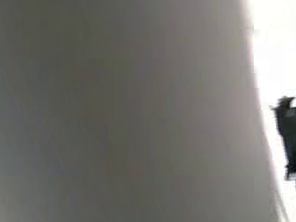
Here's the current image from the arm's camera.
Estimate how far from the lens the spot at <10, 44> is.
It's 4.7 centimeters away.
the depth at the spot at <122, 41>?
Somewhere near 4.7 centimeters.
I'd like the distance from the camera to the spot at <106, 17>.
4.6 centimeters or so.
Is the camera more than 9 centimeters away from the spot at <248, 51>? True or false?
false
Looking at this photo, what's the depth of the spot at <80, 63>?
I'd estimate 4.7 centimeters.
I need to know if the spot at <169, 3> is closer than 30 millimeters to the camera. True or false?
false
